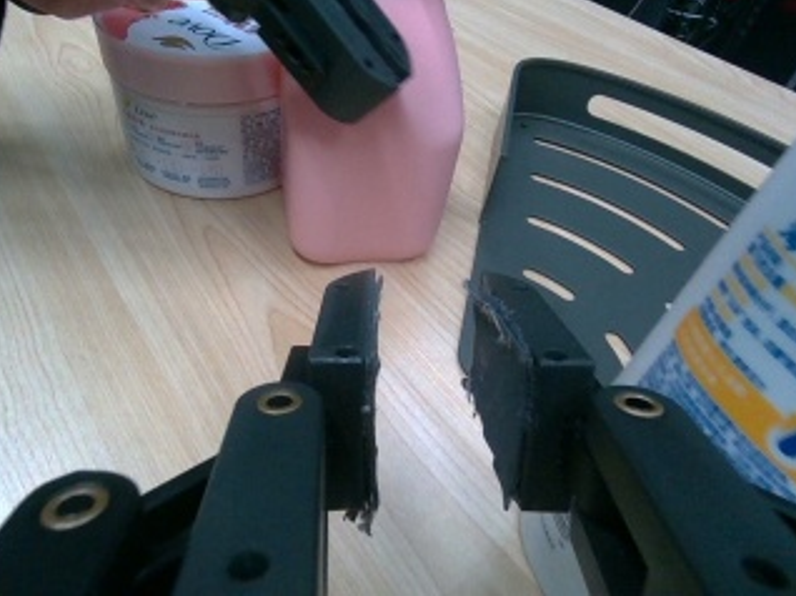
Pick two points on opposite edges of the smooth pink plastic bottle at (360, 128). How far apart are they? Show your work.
True size ≈ 6.6 cm
Opposite edges: (287, 131), (462, 126)
Apparent size = √((462 − 287)² + (131 − 126)²) = 175 px
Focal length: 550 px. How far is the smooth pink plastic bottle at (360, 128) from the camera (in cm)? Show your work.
Depth = focal length × true size ÷ apparent size = 550 × 6.6 ÷ 175 = 20.7 cm
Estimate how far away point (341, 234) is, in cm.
22.7
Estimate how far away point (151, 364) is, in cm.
19.4
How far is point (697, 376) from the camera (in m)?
0.09
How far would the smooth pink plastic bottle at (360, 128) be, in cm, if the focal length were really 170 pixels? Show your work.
Depth = focal length × true size ÷ apparent size = 170 × 6.6 ÷ 175 = 6.4 cm
